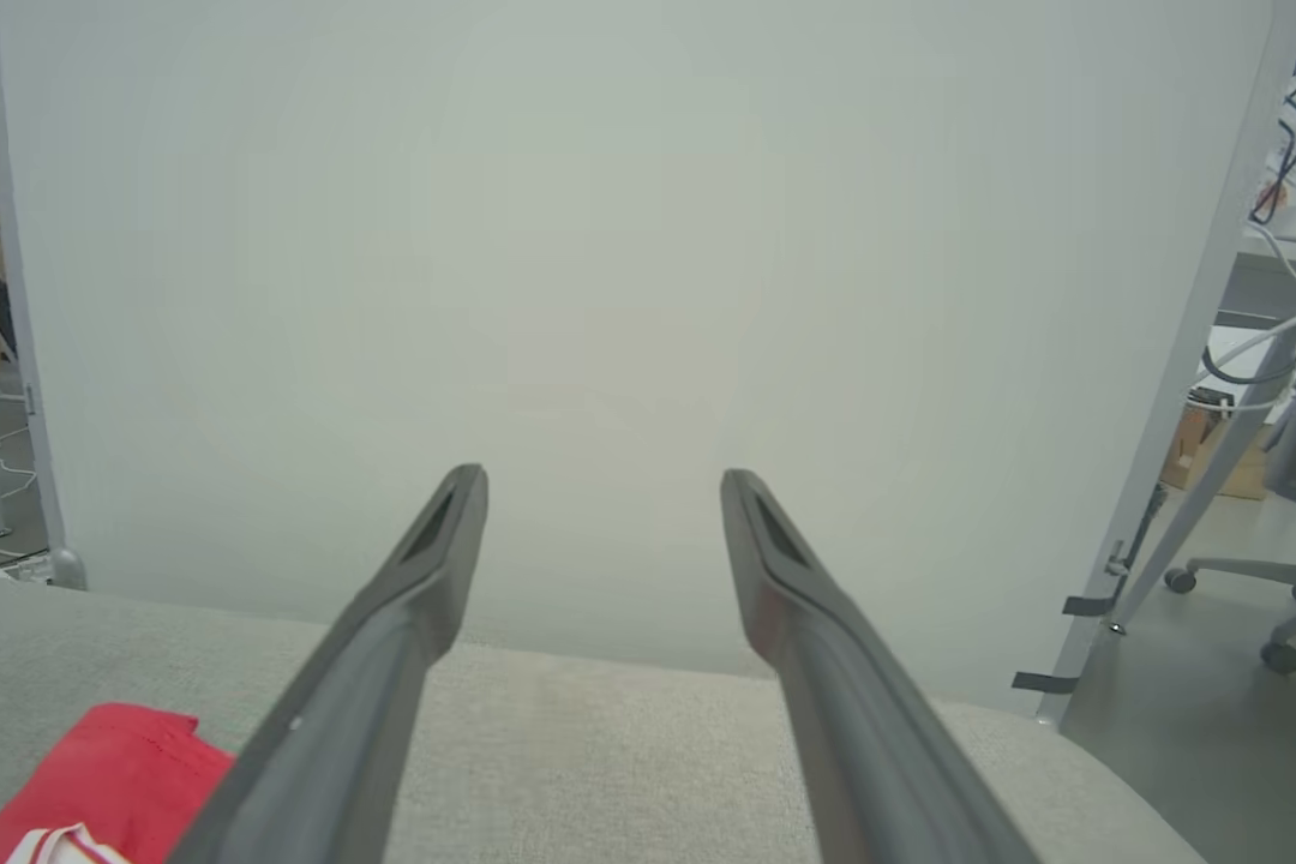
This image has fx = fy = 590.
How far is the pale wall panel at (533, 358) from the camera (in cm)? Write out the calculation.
Real size ≈ 112.3 cm
Endpoints: (37, 358), (1193, 358)
Size in the image = 1193 - 37 = 1156 px
Distance = focal length × real size / size in the image = 590 × 112.3 / 1156 = 57.3 cm
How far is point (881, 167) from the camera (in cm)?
46.4
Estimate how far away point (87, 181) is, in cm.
57.2
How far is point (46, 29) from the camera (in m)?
0.539
